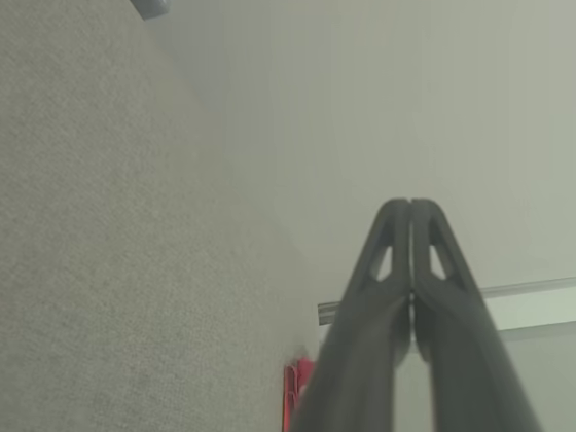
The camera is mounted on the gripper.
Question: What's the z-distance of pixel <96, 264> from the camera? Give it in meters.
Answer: 0.292 meters.

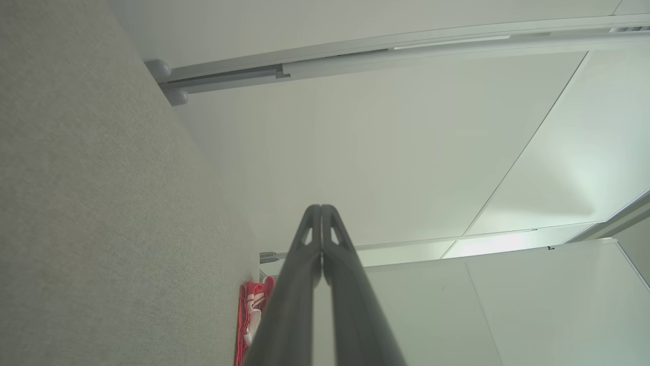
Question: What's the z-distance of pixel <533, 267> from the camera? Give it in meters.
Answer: 1.012 meters.

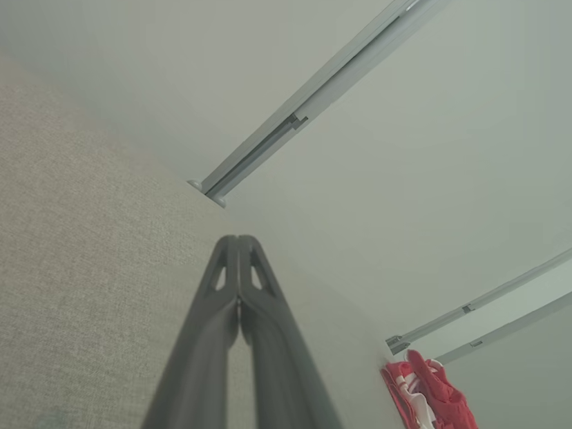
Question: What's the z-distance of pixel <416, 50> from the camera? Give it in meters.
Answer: 0.674 meters.

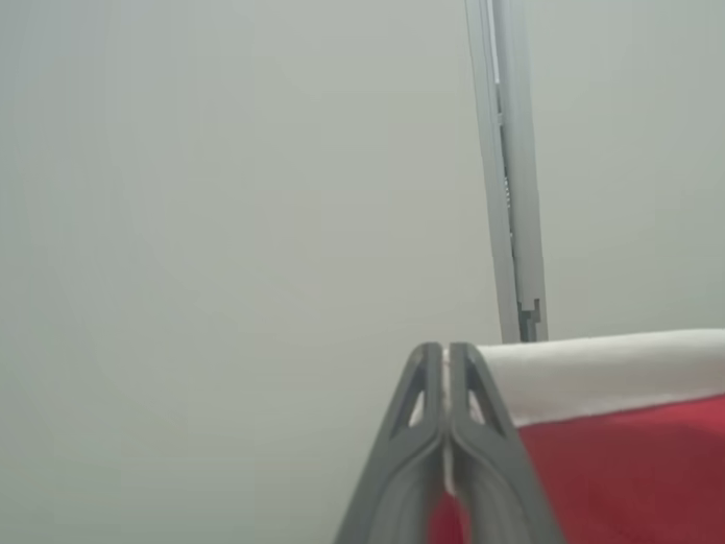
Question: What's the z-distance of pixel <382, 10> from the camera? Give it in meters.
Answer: 0.531 meters.

